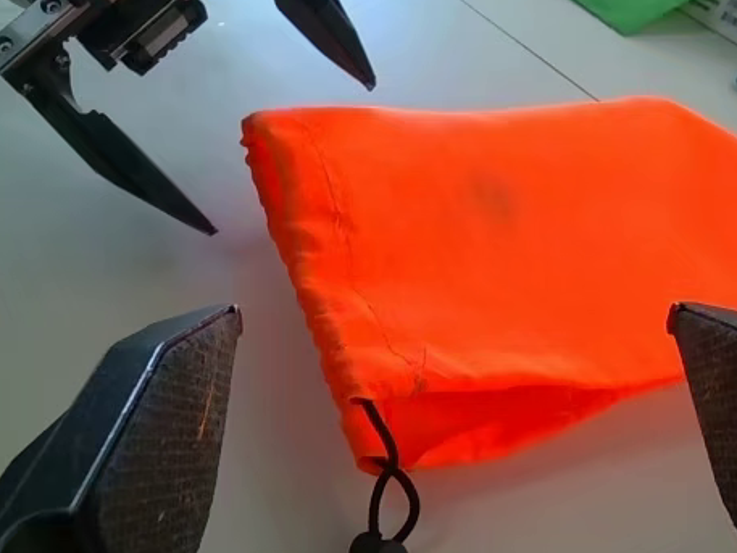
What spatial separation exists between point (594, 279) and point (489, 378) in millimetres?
65

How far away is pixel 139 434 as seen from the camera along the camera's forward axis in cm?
6.7

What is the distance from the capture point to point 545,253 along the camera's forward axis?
8.00 inches

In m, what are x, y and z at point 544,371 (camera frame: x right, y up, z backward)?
(0.045, -0.024, -0.161)

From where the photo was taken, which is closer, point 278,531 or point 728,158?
point 278,531

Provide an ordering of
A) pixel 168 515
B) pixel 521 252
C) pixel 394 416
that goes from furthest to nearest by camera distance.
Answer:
pixel 521 252, pixel 394 416, pixel 168 515

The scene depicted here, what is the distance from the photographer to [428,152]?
8.76 inches

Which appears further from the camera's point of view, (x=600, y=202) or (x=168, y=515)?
(x=600, y=202)

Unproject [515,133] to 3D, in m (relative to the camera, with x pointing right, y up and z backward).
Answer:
(0.056, 0.054, -0.241)

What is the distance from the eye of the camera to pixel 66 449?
0.063 m

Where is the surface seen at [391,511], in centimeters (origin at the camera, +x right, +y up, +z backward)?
(0.6, -6.0, -16.0)

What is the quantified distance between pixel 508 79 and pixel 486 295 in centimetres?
20.6

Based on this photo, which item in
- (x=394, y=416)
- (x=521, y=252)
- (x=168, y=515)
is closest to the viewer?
(x=168, y=515)

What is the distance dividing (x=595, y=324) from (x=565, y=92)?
204mm

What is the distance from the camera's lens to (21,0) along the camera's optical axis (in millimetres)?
219

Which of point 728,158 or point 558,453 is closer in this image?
point 558,453

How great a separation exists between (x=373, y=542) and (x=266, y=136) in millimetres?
127

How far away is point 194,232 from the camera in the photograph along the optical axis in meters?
0.229

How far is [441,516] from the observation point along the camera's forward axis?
160mm

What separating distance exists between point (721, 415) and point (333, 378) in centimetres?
8.8

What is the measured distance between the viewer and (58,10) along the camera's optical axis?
19.9cm

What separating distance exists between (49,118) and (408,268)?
122mm

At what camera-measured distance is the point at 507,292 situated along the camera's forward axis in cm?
18.7
